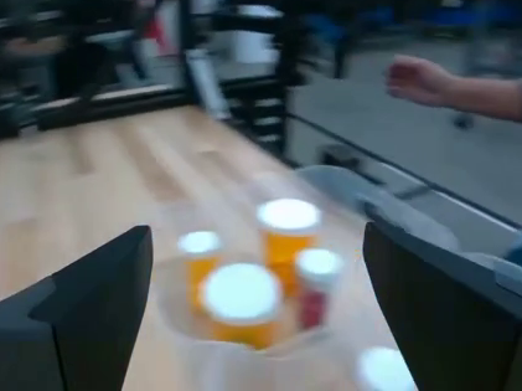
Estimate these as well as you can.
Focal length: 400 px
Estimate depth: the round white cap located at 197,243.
The round white cap located at 197,243 is at a depth of 0.290 m.
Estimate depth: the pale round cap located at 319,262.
The pale round cap located at 319,262 is at a depth of 0.284 m.
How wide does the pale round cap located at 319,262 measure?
To grasp the pale round cap located at 319,262, the gripper must open about 0.031 m.
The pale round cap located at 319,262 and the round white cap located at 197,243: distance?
From the pale round cap located at 319,262 to the round white cap located at 197,243 it is 0.087 m.
